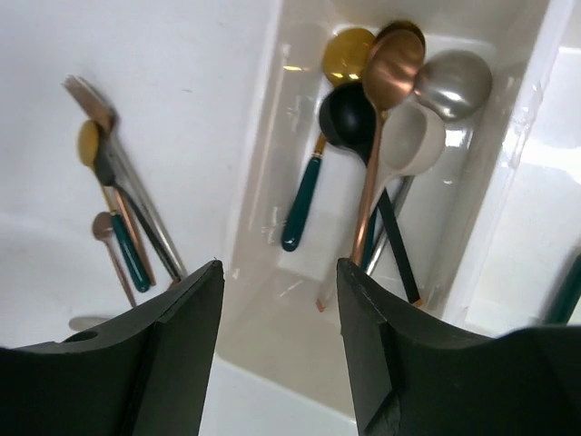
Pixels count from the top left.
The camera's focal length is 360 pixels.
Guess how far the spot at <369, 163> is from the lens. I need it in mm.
248 millimetres.
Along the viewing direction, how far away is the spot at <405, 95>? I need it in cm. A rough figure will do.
25 centimetres.
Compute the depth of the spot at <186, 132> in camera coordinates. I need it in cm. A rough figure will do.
33 centimetres.
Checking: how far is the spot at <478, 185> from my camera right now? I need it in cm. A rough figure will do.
20 centimetres.
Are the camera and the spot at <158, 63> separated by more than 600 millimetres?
Nope.
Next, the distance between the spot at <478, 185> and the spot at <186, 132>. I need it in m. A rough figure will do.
0.25 metres.
